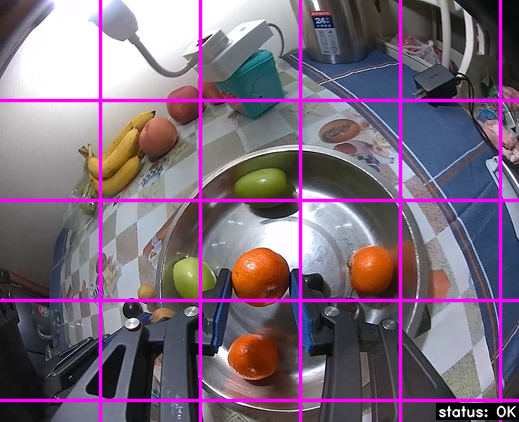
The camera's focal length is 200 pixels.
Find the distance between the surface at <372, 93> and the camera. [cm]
Approximately 20.6 centimetres.
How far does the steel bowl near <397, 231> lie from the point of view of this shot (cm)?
Approximately 12.4 centimetres.
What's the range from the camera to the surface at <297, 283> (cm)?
Approximately 10.4 centimetres.
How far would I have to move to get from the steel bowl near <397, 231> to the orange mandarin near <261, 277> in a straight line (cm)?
Approximately 10.7 centimetres.
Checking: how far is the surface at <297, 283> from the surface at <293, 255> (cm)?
Approximately 6.9 centimetres.
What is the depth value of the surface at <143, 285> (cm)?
Approximately 19.8 centimetres.
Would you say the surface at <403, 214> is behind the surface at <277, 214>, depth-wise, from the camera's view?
No.
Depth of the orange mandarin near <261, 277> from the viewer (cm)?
Approximately 10.9 centimetres.
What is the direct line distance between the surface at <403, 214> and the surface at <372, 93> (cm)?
Approximately 20.8 centimetres.
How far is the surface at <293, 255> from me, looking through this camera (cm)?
Approximately 17.2 centimetres.
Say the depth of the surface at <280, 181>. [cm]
Approximately 16.7 centimetres.
